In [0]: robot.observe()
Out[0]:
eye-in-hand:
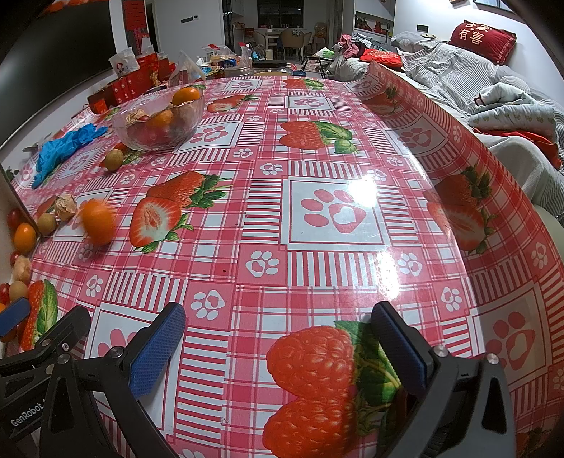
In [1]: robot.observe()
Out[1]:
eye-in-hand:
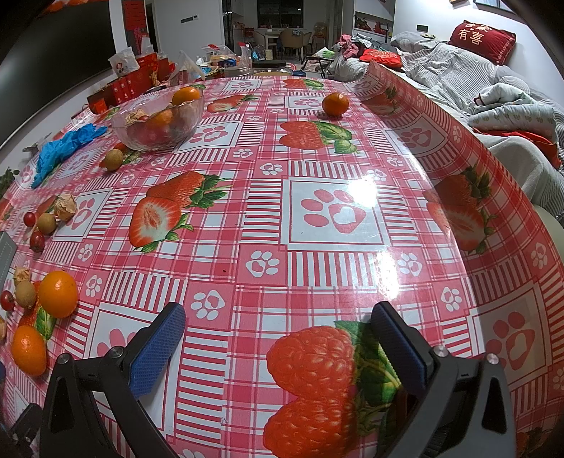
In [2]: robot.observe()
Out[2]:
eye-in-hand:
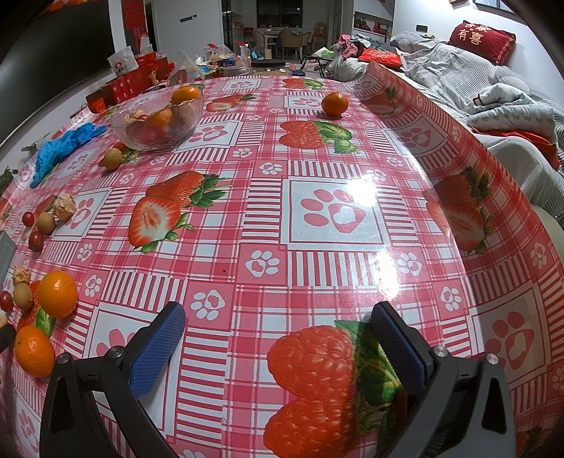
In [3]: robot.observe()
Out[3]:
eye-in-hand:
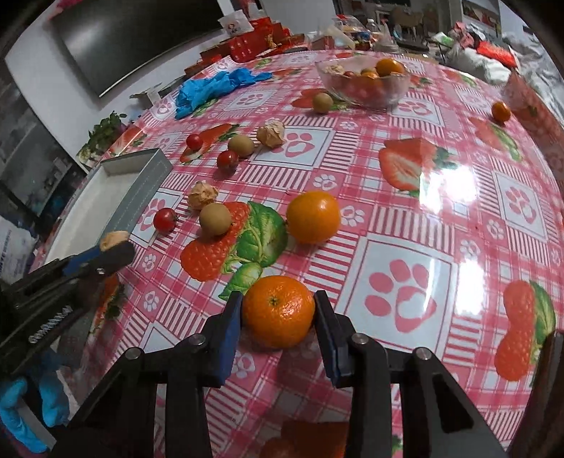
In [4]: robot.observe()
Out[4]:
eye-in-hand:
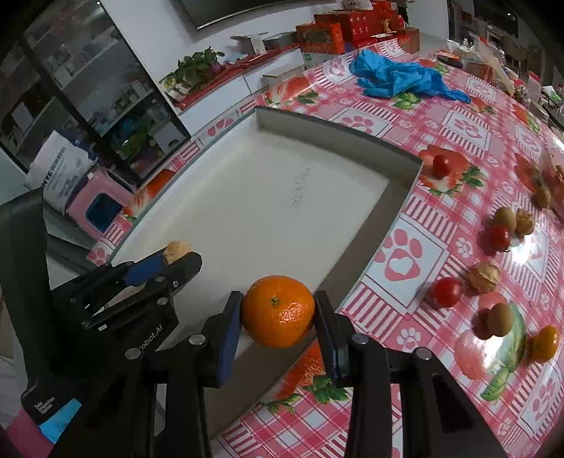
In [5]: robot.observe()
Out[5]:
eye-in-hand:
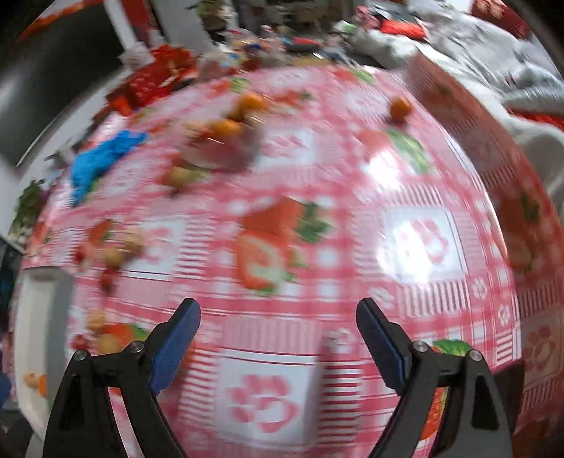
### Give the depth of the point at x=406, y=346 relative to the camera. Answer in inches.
2.6 inches

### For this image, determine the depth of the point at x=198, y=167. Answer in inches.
9.9 inches

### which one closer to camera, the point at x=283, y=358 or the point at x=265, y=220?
the point at x=283, y=358

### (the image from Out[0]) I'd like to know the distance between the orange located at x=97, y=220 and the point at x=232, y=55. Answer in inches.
46.9 inches

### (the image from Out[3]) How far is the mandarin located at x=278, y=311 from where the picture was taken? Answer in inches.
3.8 inches

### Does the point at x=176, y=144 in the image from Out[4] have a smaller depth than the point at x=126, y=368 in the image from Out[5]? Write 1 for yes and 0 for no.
0

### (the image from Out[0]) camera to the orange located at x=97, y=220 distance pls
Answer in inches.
4.7 inches

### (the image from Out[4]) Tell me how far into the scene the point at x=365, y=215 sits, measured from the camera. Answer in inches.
7.1 inches

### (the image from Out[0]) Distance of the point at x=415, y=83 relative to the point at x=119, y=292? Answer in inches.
70.9 inches

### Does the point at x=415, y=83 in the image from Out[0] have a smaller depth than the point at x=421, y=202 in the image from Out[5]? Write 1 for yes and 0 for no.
0

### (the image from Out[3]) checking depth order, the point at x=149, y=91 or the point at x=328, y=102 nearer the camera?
the point at x=328, y=102

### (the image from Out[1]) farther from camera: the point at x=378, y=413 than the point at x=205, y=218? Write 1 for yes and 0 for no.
0

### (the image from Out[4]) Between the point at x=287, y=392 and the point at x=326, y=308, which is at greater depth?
the point at x=287, y=392

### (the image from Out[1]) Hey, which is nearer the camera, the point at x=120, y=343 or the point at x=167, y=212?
the point at x=120, y=343

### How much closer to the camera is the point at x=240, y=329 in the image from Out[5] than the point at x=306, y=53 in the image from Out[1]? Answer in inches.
68.7 inches

